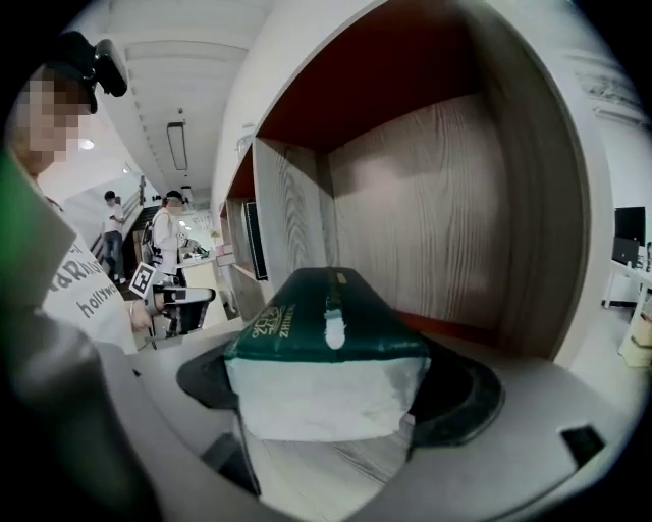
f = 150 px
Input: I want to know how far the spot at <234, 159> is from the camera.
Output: ~759 mm
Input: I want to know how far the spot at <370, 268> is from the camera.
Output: ~234 mm
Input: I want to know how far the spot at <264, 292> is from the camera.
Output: ~739 mm
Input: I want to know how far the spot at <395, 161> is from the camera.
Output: ~169 mm
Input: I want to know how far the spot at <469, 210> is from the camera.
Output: ~122 mm
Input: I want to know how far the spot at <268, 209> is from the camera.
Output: ~188 mm
